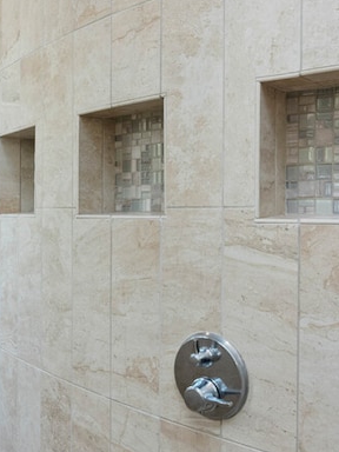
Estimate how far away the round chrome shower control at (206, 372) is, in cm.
94.7
